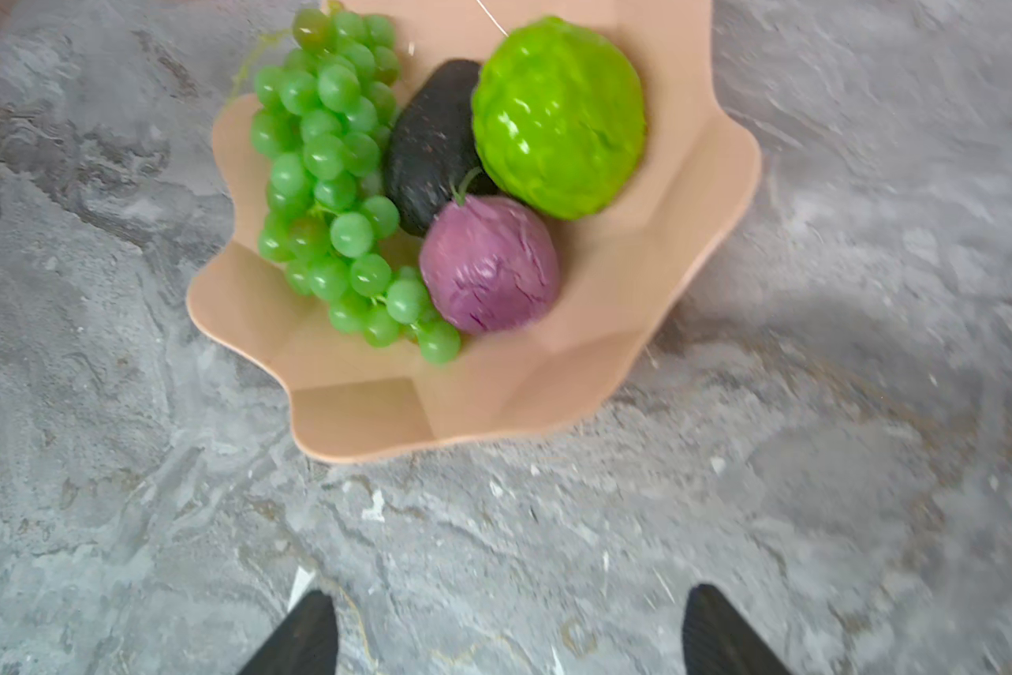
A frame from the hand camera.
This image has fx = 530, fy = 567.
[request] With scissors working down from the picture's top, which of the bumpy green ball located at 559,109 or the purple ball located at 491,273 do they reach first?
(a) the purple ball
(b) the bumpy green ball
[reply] b
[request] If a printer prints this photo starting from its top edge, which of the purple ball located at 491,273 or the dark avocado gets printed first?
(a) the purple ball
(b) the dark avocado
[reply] b
